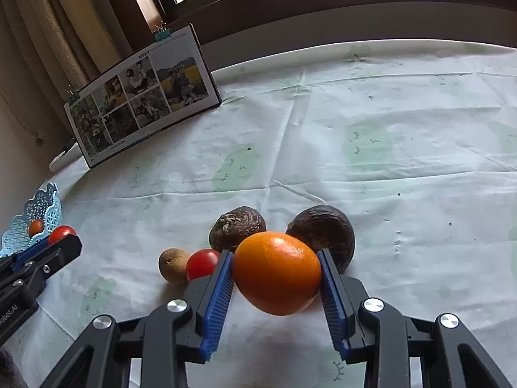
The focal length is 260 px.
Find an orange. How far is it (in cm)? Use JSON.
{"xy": [276, 270], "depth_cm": 9.8}
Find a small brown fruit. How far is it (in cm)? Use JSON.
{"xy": [173, 259], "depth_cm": 15.9}
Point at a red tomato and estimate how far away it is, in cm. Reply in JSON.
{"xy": [201, 262], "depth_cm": 14.6}
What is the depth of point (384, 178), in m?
0.179
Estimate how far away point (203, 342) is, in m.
0.065
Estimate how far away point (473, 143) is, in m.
0.171
